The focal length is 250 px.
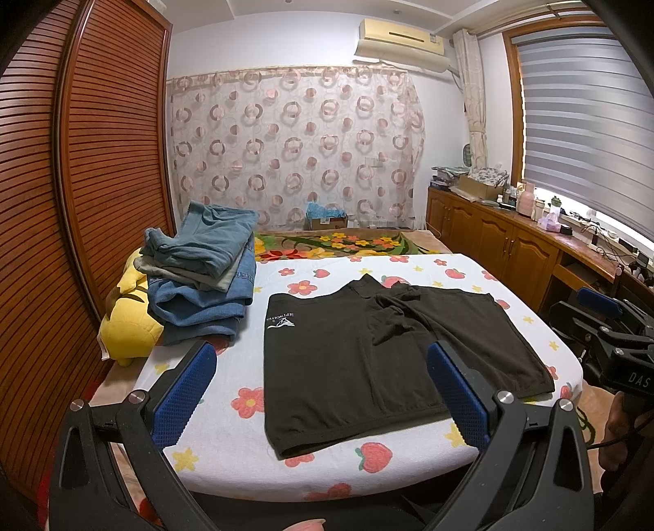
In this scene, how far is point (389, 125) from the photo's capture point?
1794 millimetres

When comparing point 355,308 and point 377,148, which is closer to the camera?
point 355,308

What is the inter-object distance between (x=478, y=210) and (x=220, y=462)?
6.156ft

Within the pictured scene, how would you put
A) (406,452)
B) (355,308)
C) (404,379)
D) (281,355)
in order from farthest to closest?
(355,308) > (281,355) > (404,379) > (406,452)

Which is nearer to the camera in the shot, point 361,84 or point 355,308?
point 355,308

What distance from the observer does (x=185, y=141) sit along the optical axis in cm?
167.1

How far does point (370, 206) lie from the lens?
2.096 m

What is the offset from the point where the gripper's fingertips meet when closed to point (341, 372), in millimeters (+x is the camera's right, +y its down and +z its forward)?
(24, 74, 142)

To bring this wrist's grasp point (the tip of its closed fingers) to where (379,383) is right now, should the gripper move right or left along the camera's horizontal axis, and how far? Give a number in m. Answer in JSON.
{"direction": "right", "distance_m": 0.065}

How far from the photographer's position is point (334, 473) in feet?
0.557

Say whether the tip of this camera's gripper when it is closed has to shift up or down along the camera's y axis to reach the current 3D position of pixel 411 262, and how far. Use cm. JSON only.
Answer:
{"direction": "up", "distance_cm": 6.6}

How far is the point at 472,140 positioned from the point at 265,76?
1797mm

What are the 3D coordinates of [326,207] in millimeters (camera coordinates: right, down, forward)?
(48, -581, 2080)

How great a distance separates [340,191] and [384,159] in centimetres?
47.0

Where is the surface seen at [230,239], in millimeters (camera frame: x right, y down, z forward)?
(-133, -54, 355)

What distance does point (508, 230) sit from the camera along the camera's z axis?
1.216 meters

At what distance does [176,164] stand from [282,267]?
1.911 metres

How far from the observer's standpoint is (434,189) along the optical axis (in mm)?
2006

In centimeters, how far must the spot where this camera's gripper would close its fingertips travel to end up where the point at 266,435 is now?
14.9

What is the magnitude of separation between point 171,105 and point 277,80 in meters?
0.935

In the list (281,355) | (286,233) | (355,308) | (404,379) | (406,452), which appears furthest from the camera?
(286,233)

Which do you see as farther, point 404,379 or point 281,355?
point 281,355

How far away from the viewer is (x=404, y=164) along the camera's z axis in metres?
1.947

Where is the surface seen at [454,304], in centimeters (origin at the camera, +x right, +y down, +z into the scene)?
(22.9, 4.7, 38.8)

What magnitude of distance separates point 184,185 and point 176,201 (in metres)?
0.160

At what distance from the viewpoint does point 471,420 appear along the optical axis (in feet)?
0.204

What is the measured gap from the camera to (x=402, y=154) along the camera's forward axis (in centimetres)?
190.9
